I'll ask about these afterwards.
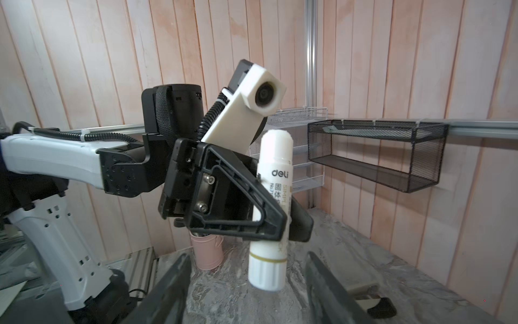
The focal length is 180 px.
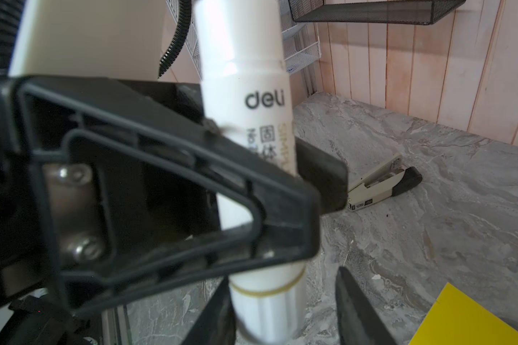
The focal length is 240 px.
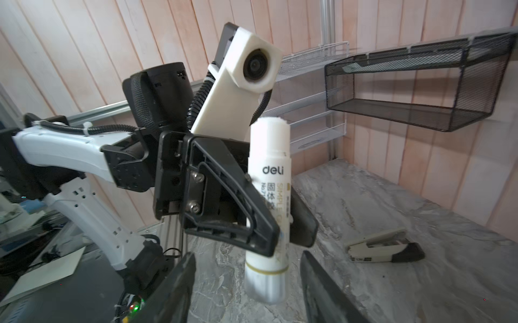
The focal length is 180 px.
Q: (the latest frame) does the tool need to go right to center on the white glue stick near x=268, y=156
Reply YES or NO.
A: YES
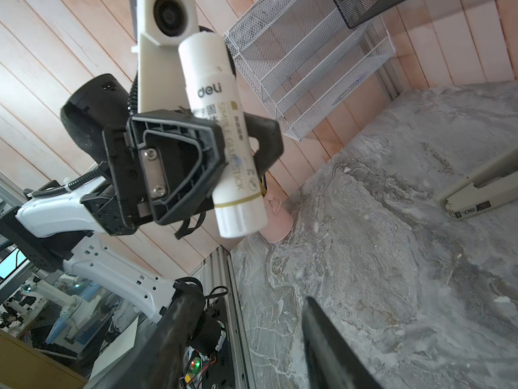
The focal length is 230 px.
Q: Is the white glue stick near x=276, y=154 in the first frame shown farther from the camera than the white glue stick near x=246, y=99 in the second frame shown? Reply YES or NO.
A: YES
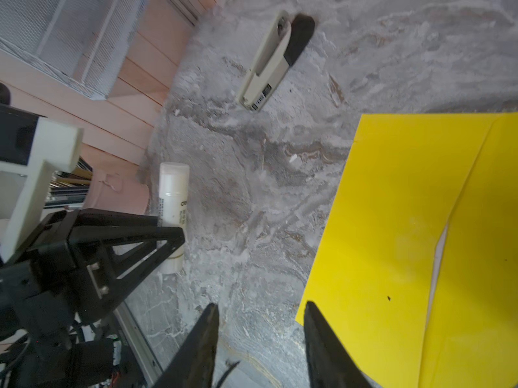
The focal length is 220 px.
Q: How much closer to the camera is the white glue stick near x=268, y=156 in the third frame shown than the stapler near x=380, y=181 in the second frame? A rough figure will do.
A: 36 cm
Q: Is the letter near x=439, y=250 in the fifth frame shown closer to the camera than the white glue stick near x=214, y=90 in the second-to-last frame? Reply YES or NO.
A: NO
